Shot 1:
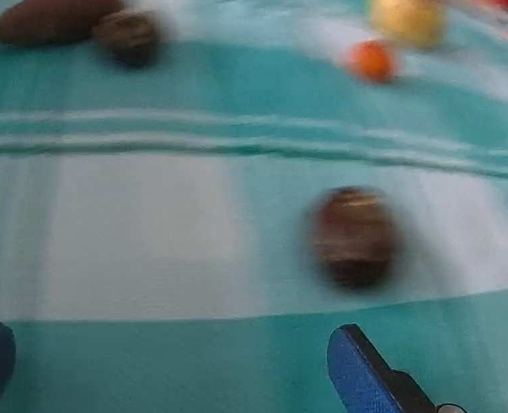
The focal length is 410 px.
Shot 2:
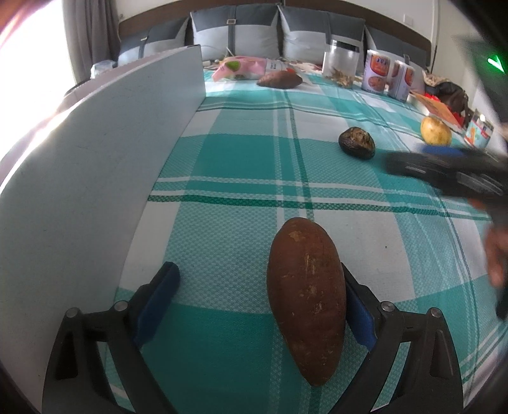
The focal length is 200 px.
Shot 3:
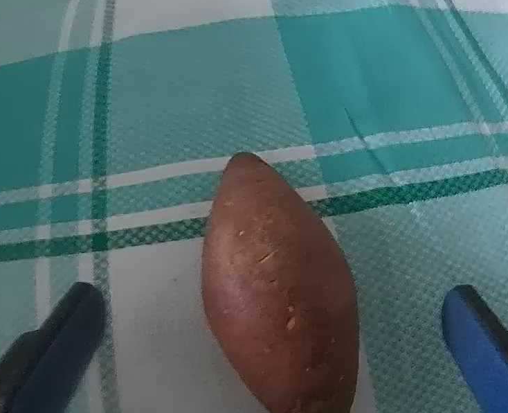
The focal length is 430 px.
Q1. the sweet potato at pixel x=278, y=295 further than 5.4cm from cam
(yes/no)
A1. yes

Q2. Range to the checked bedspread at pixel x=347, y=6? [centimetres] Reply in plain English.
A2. 18.3cm, roughly.

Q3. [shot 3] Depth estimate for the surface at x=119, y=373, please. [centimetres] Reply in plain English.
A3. 12.1cm or so.

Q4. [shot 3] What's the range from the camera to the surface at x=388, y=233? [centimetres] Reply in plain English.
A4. 13.7cm.

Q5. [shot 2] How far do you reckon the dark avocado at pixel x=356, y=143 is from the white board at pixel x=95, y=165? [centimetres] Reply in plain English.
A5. Roughly 21.8cm in a straight line.

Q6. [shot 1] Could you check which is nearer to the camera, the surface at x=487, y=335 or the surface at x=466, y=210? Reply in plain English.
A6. The surface at x=487, y=335 sits closer.

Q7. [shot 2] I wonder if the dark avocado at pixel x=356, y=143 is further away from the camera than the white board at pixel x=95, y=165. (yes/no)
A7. yes

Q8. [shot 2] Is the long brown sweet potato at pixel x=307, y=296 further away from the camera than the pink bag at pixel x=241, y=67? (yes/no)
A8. no

